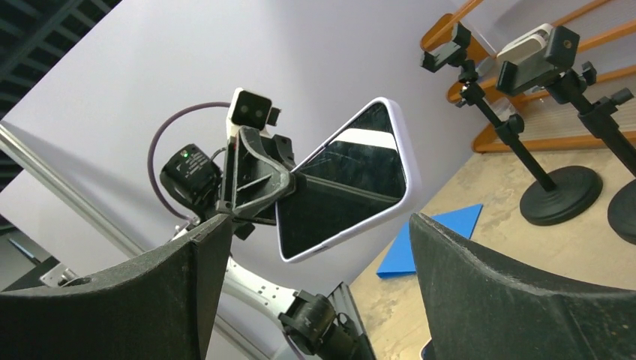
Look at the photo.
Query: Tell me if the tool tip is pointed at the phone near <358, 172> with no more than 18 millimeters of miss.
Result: No.
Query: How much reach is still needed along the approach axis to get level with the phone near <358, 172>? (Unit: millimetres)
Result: 57 millimeters.
